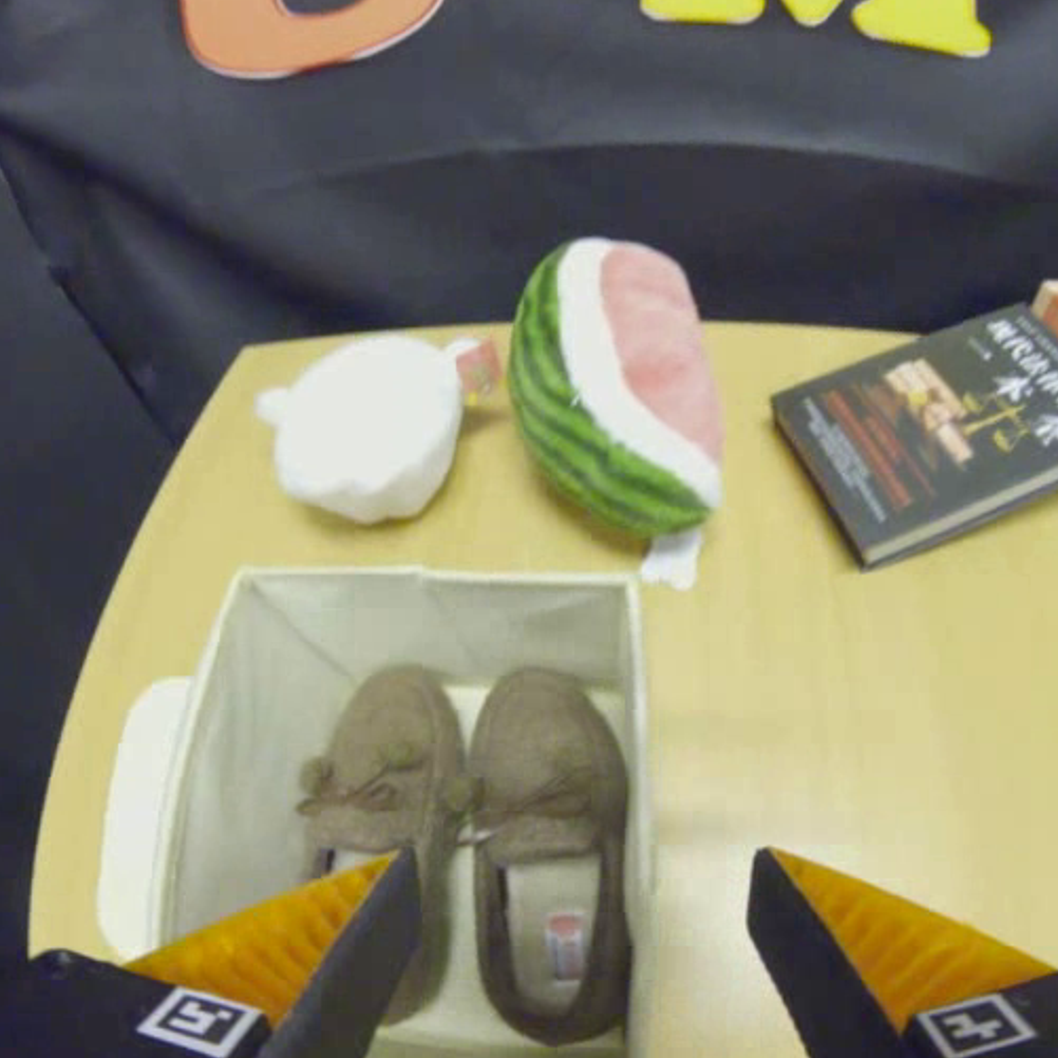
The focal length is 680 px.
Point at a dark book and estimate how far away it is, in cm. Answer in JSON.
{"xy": [972, 417], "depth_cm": 46.0}
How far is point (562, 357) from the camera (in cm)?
42.1
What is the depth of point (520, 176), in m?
0.584
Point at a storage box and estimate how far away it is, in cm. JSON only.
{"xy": [313, 624], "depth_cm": 33.3}
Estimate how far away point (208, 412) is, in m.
0.626
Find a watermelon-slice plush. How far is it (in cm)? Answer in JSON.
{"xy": [615, 395], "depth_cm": 41.3}
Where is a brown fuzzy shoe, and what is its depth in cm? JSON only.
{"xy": [381, 776], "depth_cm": 30.7}
